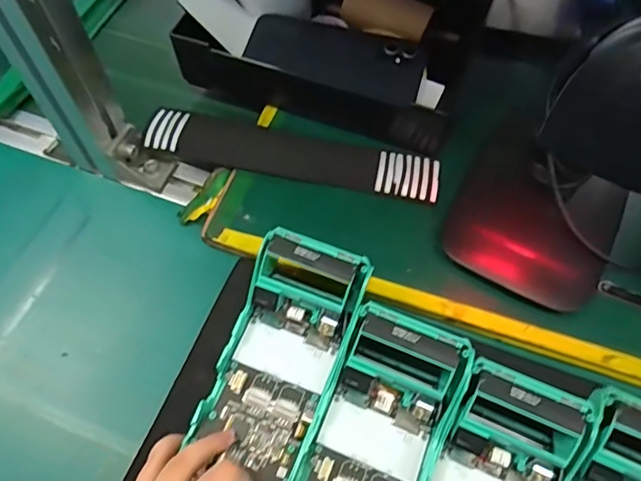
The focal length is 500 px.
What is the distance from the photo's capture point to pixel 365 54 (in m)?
0.463

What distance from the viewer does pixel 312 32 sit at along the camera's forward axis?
0.474m

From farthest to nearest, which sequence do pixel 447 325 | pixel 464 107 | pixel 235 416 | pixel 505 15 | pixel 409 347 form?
1. pixel 505 15
2. pixel 464 107
3. pixel 447 325
4. pixel 235 416
5. pixel 409 347

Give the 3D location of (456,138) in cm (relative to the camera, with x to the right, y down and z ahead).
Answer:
(11.5, -8.7, 42.0)

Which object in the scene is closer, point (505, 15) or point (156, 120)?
point (156, 120)

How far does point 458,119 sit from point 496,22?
9.70 inches

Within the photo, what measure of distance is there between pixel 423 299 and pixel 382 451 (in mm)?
113

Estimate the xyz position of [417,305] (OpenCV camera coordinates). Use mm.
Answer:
(73, 49, 375)

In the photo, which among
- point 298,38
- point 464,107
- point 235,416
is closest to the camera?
point 235,416

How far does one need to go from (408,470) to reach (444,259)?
0.160 meters

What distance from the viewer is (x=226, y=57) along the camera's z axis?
44.1 centimetres

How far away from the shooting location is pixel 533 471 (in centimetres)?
29.5

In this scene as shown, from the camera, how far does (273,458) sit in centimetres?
31.6

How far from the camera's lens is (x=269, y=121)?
1.497 ft

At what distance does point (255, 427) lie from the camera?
1.065 feet

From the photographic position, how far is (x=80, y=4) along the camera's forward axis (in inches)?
20.47

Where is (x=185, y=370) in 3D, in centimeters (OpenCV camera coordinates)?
(-9.7, 9.3, 35.5)

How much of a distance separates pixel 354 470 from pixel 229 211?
0.215m

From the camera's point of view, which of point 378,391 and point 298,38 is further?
point 298,38

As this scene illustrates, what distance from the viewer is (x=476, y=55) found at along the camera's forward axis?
1.357ft

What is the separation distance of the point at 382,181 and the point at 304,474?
233mm
